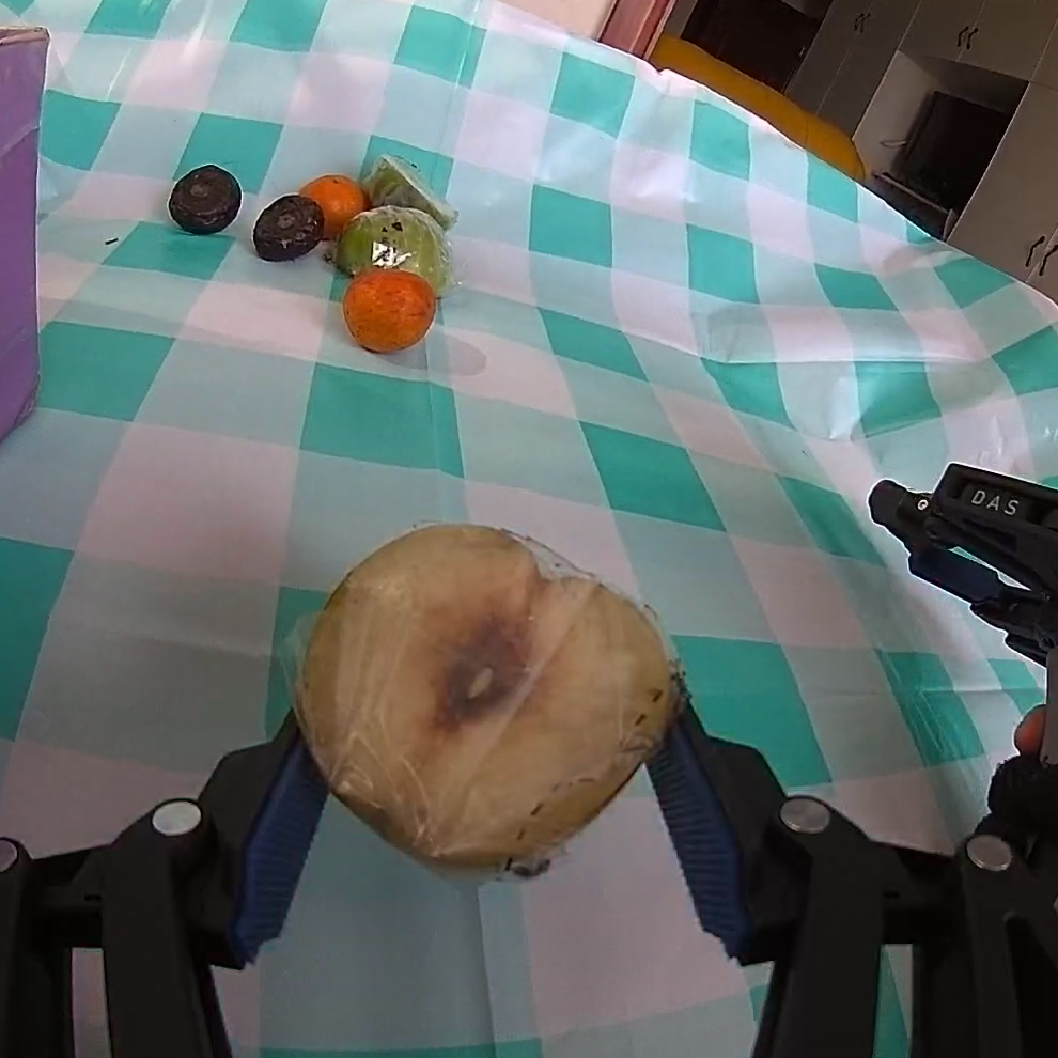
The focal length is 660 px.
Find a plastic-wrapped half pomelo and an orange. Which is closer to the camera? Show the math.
Plastic-wrapped half pomelo: pixel (482, 694), depth ≈ 9.9 cm
Orange: pixel (387, 308), depth ≈ 24.5 cm
Comparison: 9.9 < 24.5
Closer to the camera: plastic-wrapped half pomelo
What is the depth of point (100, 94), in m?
0.30
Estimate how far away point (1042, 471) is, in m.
0.31
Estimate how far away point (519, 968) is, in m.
0.12
